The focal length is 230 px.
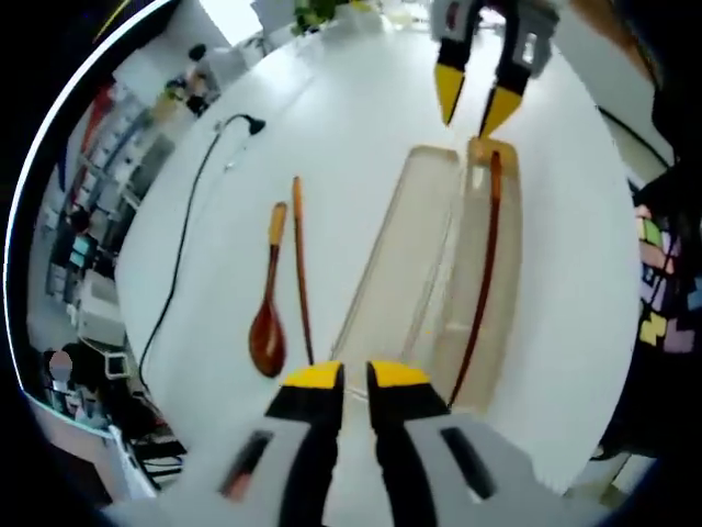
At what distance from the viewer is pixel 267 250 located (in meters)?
0.233

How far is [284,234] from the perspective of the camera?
0.762ft

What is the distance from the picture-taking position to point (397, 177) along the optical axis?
0.214 meters

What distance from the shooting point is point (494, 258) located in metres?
0.159

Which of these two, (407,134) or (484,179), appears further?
(407,134)

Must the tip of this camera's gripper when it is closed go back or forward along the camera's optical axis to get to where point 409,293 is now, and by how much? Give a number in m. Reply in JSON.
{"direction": "forward", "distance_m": 0.048}

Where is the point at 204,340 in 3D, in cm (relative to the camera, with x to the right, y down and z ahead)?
(-18.7, 9.8, 22.2)

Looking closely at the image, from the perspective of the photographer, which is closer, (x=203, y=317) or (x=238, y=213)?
(x=203, y=317)

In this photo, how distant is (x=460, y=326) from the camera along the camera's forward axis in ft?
0.496

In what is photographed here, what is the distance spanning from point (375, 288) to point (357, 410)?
10.0 centimetres

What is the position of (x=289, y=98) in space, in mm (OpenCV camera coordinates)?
(-140, -328, 366)

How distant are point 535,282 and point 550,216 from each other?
0.068 m

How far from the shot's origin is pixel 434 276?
171 mm

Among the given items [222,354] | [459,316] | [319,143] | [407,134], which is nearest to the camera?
[459,316]

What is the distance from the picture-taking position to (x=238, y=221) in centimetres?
26.7

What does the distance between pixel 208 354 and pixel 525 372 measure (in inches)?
12.47

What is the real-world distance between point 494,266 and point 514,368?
0.082 metres

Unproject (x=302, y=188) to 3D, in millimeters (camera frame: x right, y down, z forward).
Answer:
(-64, -82, 248)

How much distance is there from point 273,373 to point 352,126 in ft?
0.974

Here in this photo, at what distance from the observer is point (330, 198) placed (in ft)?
0.753

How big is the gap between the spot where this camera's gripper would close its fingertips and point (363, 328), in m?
0.051

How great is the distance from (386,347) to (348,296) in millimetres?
52

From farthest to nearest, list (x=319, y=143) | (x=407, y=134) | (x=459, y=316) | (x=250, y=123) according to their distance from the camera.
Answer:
(x=250, y=123) → (x=319, y=143) → (x=407, y=134) → (x=459, y=316)

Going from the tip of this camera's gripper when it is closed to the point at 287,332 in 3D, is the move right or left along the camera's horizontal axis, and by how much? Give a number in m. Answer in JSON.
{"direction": "left", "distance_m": 0.060}

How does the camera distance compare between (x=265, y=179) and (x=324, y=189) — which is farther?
(x=265, y=179)

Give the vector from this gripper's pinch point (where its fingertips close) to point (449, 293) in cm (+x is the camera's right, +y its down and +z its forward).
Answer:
(7.1, -2.5, 3.8)

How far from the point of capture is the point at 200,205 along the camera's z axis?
0.323 metres
